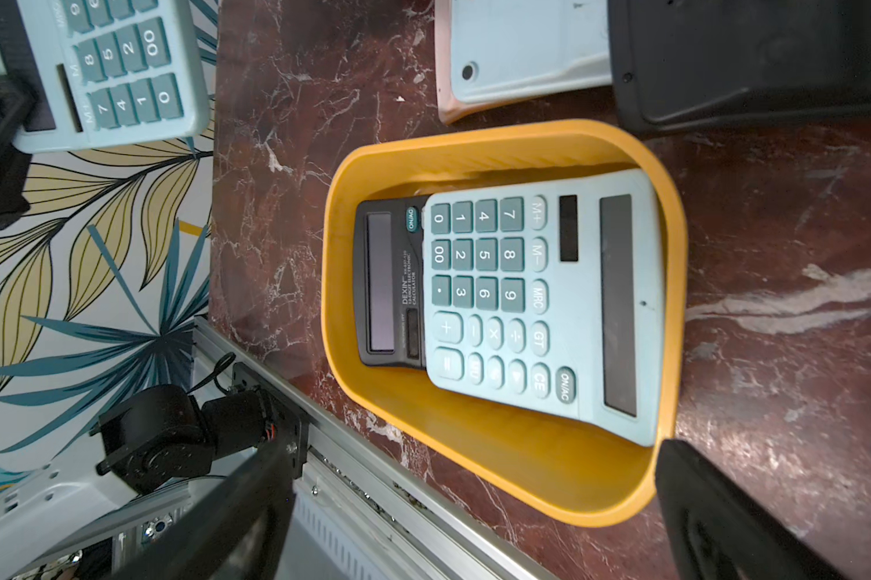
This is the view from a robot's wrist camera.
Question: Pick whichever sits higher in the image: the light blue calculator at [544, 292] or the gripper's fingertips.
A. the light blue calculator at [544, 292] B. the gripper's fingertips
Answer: A

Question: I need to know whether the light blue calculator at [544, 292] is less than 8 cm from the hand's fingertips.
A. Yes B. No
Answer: B

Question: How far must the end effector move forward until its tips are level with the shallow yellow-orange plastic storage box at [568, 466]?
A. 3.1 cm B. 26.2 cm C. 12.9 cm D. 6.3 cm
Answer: D

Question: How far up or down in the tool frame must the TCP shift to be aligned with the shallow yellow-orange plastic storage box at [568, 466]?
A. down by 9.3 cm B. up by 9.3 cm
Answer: A

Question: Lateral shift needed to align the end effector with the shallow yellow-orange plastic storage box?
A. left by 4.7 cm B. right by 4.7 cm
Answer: B

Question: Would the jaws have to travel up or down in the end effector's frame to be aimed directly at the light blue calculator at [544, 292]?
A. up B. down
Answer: B

